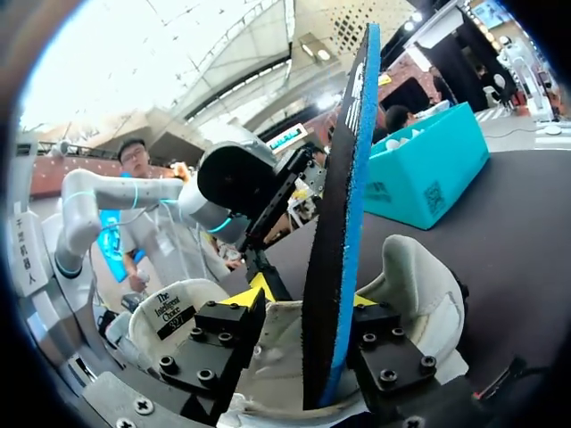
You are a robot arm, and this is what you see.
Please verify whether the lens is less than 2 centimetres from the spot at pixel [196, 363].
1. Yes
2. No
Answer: 2.
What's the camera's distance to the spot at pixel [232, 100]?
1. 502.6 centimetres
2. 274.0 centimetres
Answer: 1.
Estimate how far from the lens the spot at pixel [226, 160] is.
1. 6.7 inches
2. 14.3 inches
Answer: 1.
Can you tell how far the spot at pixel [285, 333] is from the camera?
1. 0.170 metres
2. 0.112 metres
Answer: 2.
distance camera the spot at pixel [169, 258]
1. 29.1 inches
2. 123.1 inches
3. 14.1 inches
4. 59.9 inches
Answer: 1.
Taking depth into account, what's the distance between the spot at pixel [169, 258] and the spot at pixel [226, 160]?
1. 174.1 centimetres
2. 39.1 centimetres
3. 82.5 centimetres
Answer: 3.
